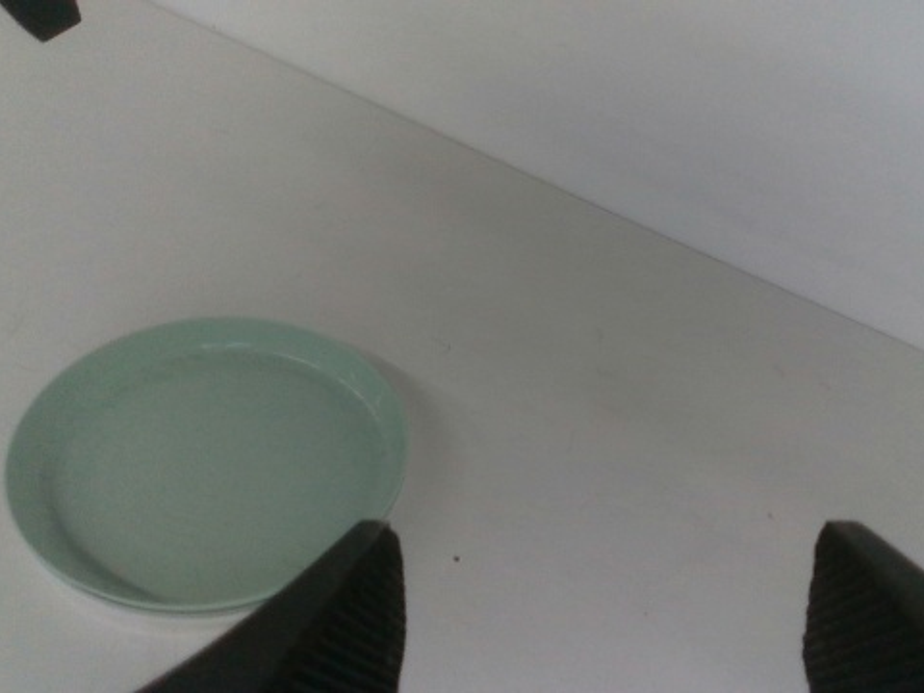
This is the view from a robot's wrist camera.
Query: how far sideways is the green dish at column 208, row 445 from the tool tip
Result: Left by 19.8cm
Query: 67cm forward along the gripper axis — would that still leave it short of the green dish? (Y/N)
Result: N
